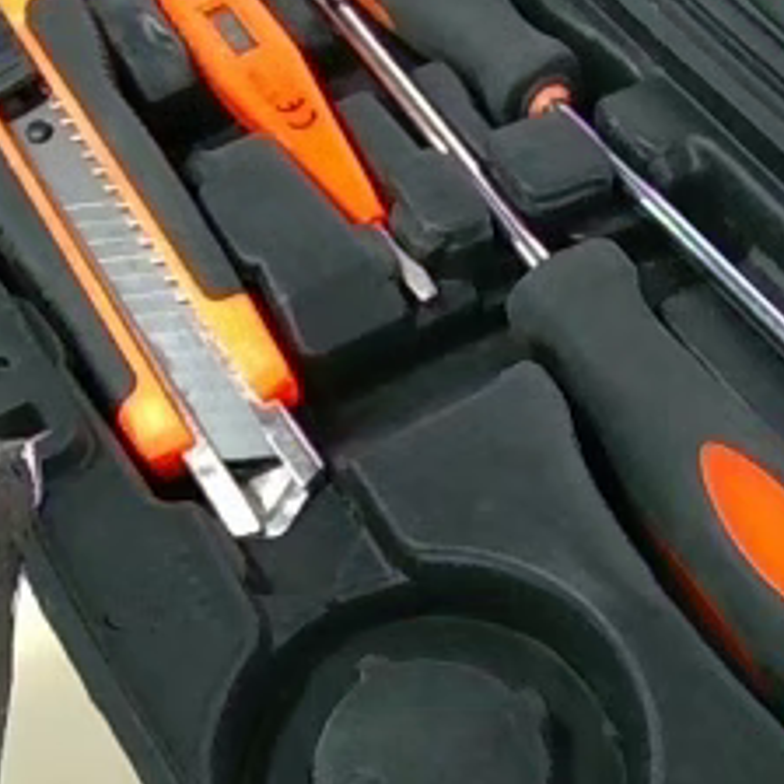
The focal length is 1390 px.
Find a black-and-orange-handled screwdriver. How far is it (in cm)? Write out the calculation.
Location: (243, 50)
Endpoints: (249, 132), (321, 84)
Span in pixels = √((321 − 249)² + (132 − 84)²) = 87 px
Actual span ≈ 1.6 cm
Distance from the camera = focal length × actual span / span in pixels = 1390 × 1.6 / 87 = 25.6 cm
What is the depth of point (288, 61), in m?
0.26
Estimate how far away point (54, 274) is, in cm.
22.6
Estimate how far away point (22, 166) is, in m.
0.24
